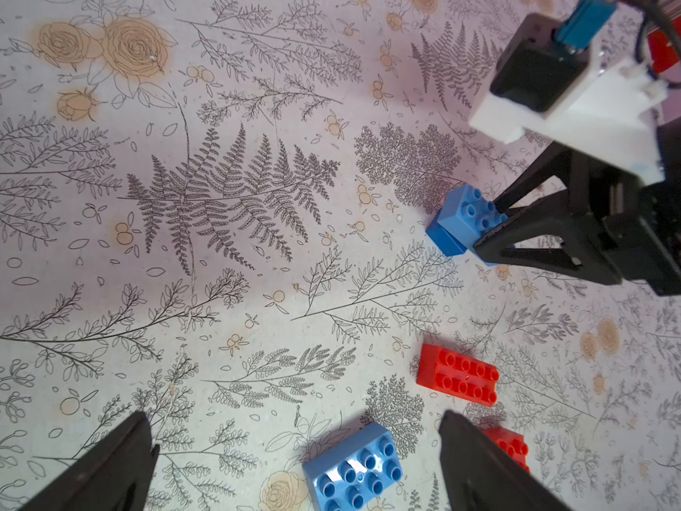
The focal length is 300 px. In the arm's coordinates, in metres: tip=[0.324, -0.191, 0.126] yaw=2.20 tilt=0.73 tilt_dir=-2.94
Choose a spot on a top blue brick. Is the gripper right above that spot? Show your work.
Top blue brick: at (349, 476)
Spot straight below the gripper: (241, 365)
Offset right in the picture ≈ 0.068 m
Offset up in the picture ≈ -0.066 m
Picture right, in the arm's axes = (cos(yaw), sin(yaw)) = (cos(2.20), sin(2.20)) = (-0.589, 0.808)
Picture up, in the arm's axes = (-sin(yaw), cos(yaw)) = (-0.808, -0.589)
Move = offset right × picture right + offset up × picture up = 0.068 × (-0.589, 0.808) + (-0.066) × (-0.808, -0.589) = (0.013, 0.094) m
New position = tip + move = (0.324, -0.191) + (0.013, 0.094) = (0.337, -0.097) m
Distance to move = √(0.013² + 0.094²) = 0.095 m
Lined up (within 0.02 m)? 0.095 ≥ 0.02, so no
